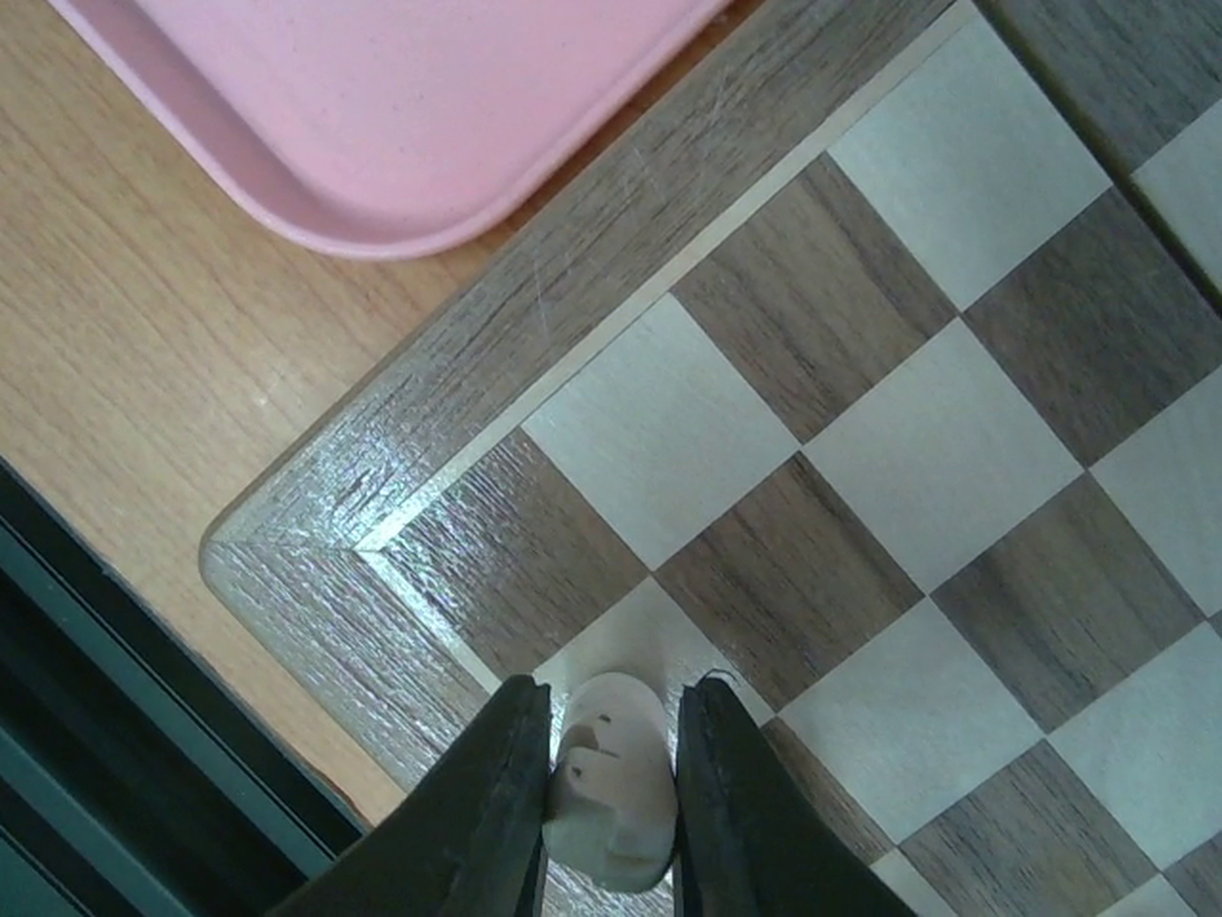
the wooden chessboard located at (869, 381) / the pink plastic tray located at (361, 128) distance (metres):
0.096
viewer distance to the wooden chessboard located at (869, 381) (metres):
0.110
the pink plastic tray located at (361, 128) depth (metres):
0.130
